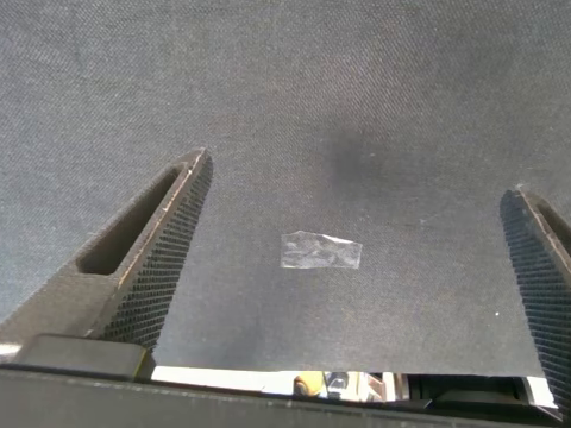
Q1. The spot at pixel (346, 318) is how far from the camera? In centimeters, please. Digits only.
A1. 31.7

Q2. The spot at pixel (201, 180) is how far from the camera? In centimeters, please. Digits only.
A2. 12.3

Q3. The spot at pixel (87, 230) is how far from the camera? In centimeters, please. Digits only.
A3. 28.5

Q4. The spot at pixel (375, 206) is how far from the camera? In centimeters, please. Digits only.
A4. 25.9

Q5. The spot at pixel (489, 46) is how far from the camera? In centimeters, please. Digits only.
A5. 20.2

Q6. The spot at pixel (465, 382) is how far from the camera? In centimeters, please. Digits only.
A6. 41.4

